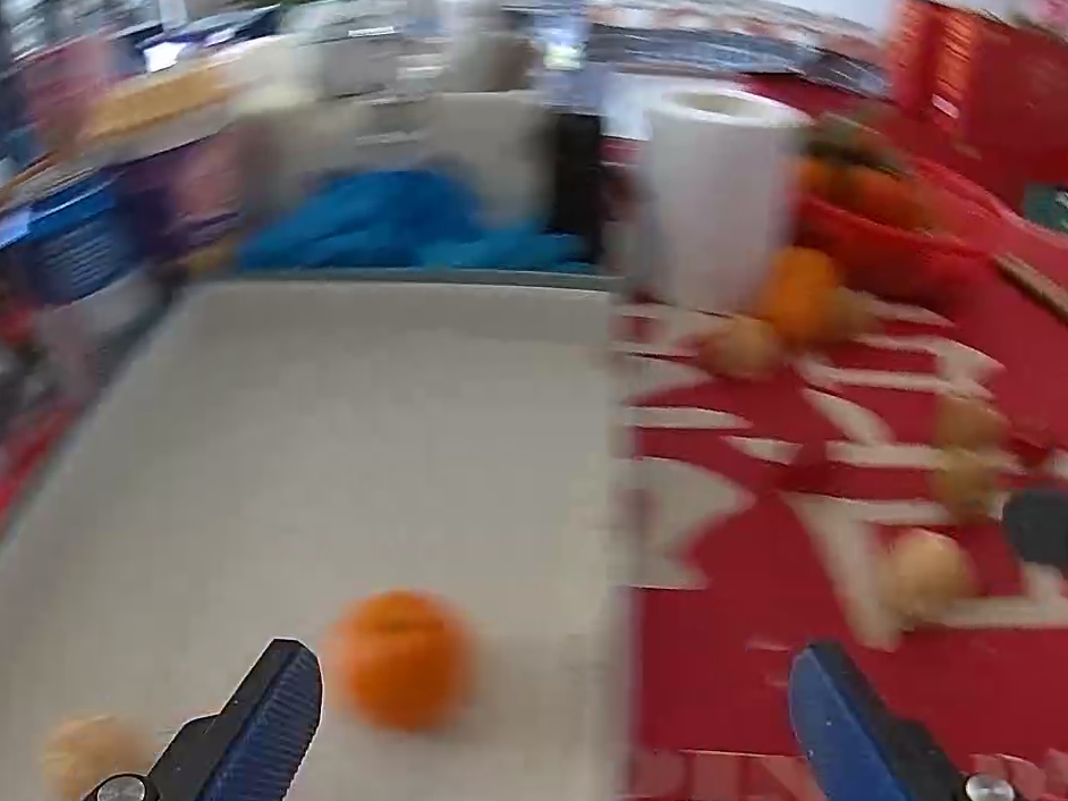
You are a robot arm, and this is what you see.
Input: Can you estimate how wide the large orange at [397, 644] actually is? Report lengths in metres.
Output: I'd say 0.036 m.
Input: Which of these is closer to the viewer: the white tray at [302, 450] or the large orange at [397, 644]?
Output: The large orange, I think.
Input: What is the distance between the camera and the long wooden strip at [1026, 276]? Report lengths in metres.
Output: 0.373 m or so.
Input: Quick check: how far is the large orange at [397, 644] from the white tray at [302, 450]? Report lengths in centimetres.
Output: Close to 12.2 cm.
